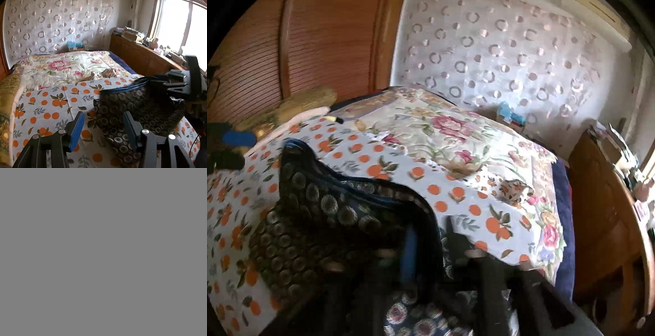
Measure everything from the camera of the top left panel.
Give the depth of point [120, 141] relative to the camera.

About 6.1 inches.

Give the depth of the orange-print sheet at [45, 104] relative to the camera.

About 8.6 inches.

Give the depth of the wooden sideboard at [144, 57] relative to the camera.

About 56.0 inches.

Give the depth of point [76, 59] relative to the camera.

About 42.0 inches.

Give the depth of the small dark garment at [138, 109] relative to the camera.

About 7.5 inches.

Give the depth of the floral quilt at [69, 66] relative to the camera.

About 36.1 inches.

